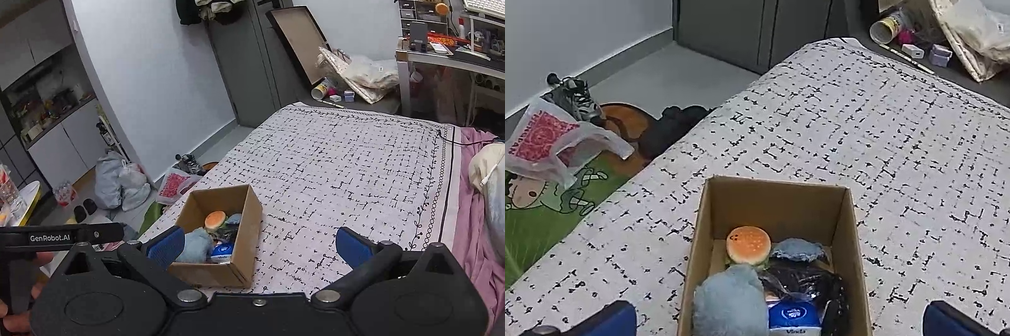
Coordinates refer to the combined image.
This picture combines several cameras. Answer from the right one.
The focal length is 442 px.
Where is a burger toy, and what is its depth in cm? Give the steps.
Position in the image: (748, 244)
Opposite edges: (725, 242), (771, 248)
Size in pixels = √((771 − 725)² + (248 − 242)²) = 46 px
Real size ≈ 5.1 cm
Distance from the camera = focal length × real size ÷ size in pixels = 442 × 5.1 ÷ 46 = 49.0 cm
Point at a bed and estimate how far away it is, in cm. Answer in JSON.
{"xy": [962, 173], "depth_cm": 65.6}
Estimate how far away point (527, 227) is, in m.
1.040
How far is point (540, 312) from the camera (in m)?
0.406
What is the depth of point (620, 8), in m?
1.483
